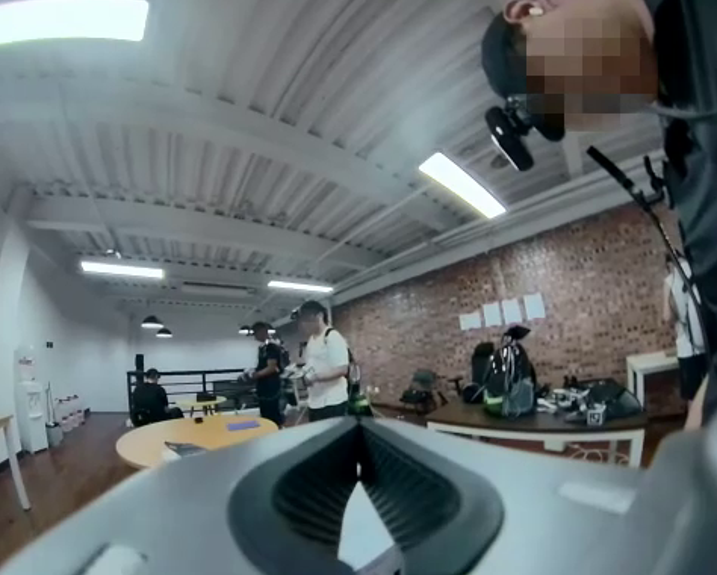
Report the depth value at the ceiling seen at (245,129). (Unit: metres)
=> 1.27 meters
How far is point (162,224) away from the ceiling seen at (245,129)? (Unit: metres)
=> 1.58 meters
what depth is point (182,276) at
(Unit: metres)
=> 3.36 meters
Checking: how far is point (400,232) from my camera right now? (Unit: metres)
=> 3.39 meters
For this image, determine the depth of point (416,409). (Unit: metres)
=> 3.17 meters
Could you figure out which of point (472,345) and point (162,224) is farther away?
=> point (472,345)
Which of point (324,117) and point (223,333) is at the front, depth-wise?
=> point (324,117)
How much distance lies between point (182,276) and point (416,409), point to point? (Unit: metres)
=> 4.49 meters
